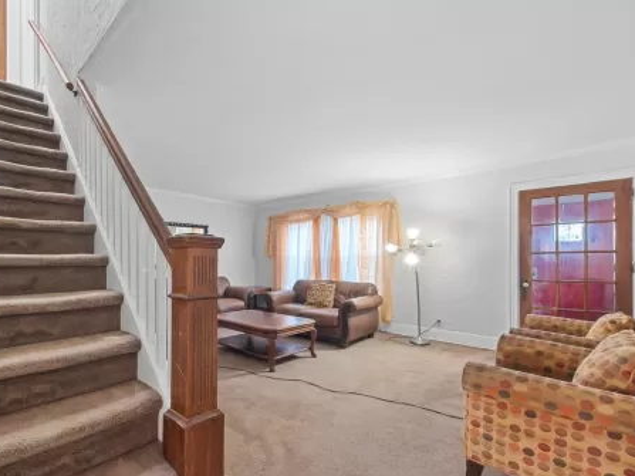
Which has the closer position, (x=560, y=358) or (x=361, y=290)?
(x=560, y=358)

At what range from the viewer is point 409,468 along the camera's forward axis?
181 cm

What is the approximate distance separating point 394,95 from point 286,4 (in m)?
1.13

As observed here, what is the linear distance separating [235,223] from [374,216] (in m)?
2.82

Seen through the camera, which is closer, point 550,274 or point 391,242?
point 550,274

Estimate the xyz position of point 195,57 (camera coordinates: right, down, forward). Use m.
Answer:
(-0.77, -1.09, 2.24)

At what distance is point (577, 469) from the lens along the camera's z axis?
1373 mm

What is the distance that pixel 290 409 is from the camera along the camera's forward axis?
243 centimetres

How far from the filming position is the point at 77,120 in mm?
2353

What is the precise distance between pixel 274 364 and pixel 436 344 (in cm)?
227

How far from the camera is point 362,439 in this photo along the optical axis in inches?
81.8

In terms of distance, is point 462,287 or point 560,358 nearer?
point 560,358

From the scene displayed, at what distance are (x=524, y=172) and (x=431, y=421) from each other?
3.19 m

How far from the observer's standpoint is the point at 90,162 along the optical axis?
2.09 m

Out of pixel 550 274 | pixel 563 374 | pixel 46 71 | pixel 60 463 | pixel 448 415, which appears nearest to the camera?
pixel 60 463

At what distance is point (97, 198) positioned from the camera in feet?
6.46

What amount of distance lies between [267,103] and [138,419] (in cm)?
233

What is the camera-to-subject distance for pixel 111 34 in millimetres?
2110

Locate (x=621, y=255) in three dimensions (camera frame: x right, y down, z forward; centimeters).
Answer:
(289, 20, 376)

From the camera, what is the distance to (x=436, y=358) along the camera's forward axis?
395 centimetres

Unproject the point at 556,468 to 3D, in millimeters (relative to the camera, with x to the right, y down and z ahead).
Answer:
(903, 892, 1411)

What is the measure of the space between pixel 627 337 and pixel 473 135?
2.27m

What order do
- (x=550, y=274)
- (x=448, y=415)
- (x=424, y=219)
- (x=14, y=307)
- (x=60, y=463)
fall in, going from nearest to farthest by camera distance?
(x=60, y=463)
(x=14, y=307)
(x=448, y=415)
(x=550, y=274)
(x=424, y=219)
